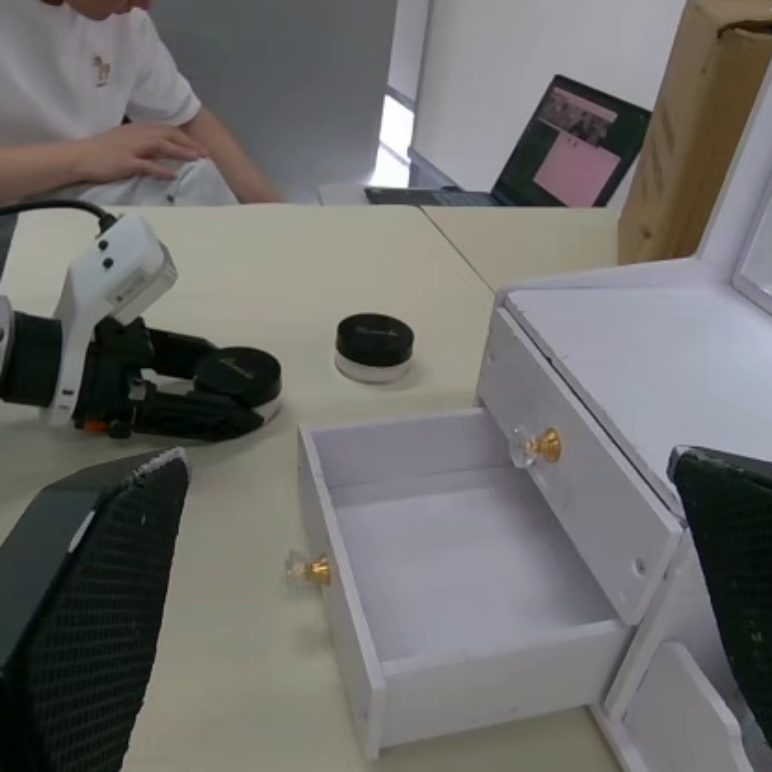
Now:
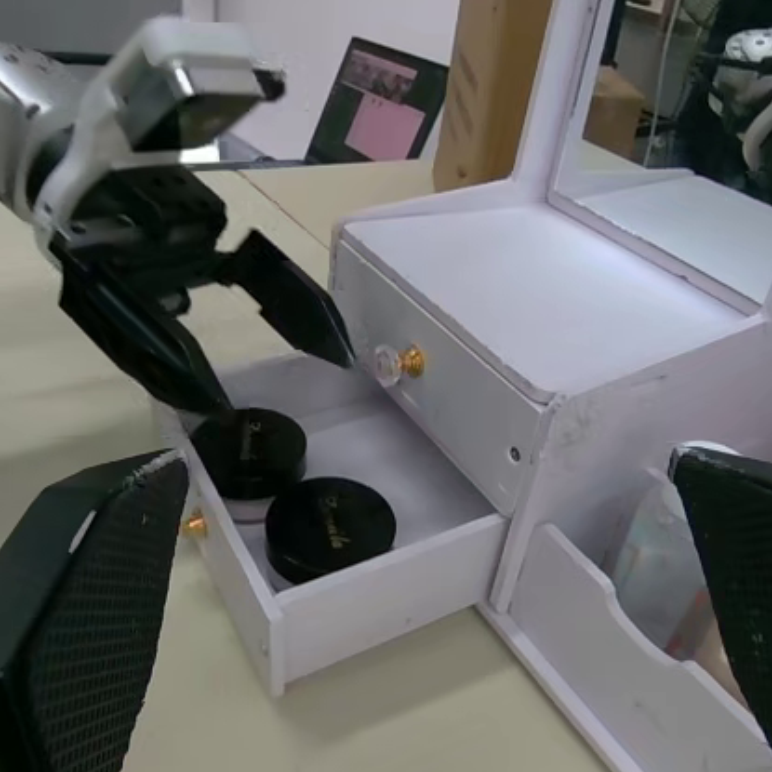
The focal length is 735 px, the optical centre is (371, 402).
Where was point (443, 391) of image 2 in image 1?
[584, 481]
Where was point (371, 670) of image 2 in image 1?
[468, 752]
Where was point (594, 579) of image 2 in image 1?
[718, 715]
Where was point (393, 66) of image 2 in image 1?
[593, 106]
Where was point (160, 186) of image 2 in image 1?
moved
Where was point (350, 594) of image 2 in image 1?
[456, 676]
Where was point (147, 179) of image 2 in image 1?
moved
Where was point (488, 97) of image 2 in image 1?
[684, 160]
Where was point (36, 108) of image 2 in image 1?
moved
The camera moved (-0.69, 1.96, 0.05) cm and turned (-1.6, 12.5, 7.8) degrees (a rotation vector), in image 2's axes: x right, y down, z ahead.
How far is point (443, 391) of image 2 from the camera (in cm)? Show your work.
Same point in image 1: (584, 481)
Lens distortion: small
Without the rotation = (584, 481) rotated by (1.6, -12.5, -7.8) degrees = (425, 440)
Shift in y = 440 - 391 = 49 px
Pixels from centre = 440 - 402 = 38 px
Depth = (focal length * move down - pixels from centre * move ahead) / shift = (735 * 1.96 - 38 * 0.05) / 49 = (1440.6 - 1.9) / 49 = 1438.7 / 49 = 29.4 cm
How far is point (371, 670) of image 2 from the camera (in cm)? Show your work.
Same point in image 1: (468, 752)
Lens distortion: small
Without the rotation = (468, 752) rotated by (1.6, -12.5, -7.8) degrees = (351, 718)
Shift in y = 718 - 670 = 48 px
Pixels from centre = 718 - 402 = 316 px
Depth = (focal length * move down - pixels from centre * move ahead) / shift = (735 * 1.96 - 316 * 0.05) / 48 = (1440.6 - 15.8) / 48 = 1424.8 / 48 = 29.7 cm
